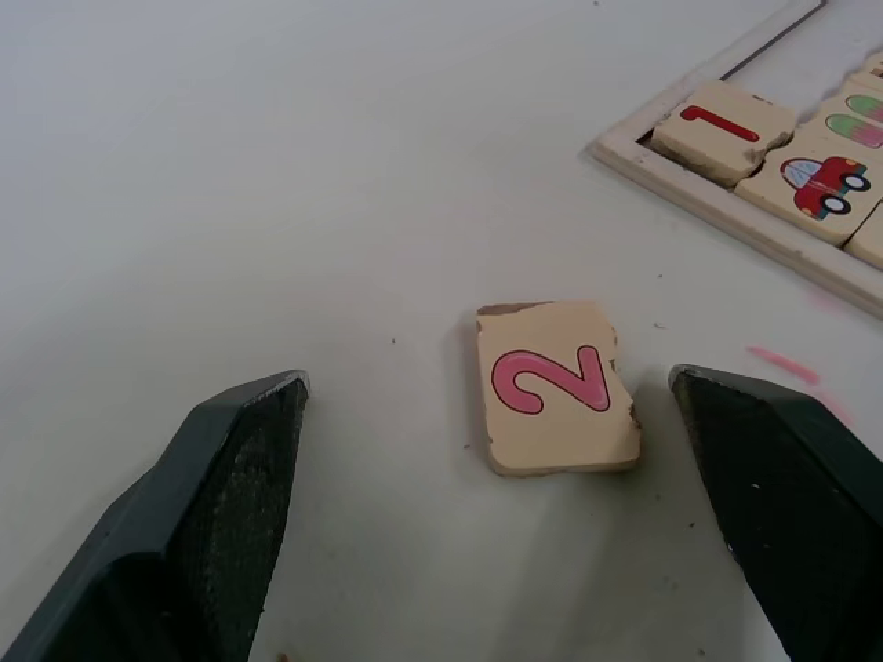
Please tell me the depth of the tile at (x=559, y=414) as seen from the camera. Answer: 3.9 in
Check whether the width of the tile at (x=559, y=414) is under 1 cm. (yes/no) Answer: no
